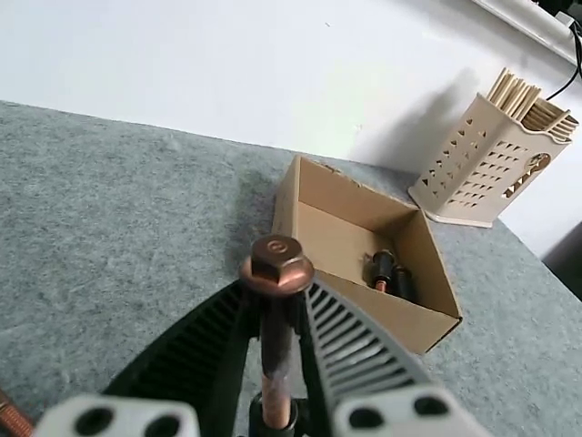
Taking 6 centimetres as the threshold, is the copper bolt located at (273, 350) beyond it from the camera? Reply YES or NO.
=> YES
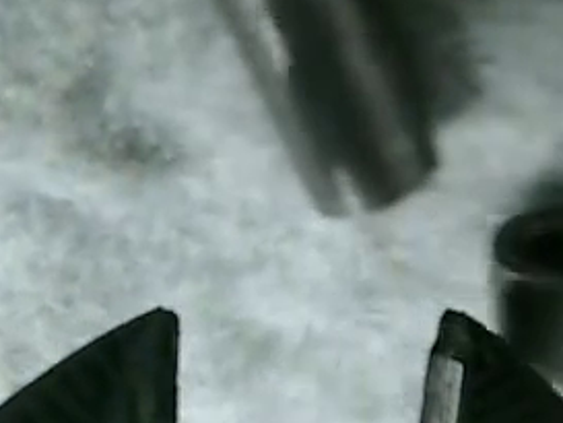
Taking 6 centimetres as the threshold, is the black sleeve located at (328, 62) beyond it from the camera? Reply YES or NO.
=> YES
